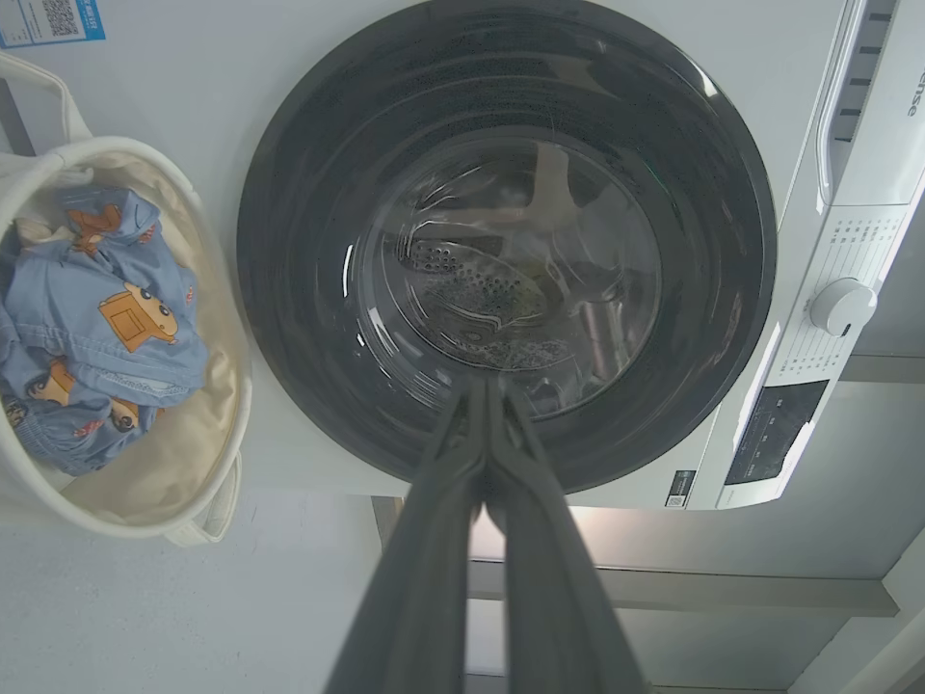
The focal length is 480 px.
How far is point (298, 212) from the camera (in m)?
0.405
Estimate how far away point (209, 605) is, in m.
0.796
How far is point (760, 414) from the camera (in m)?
0.546
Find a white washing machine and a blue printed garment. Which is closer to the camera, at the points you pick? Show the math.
White washing machine: at (572, 194), depth ≈ 43.8 cm
Blue printed garment: at (97, 350), depth ≈ 32.5 cm
Compare the depths: 32.5 < 43.8
Answer: blue printed garment
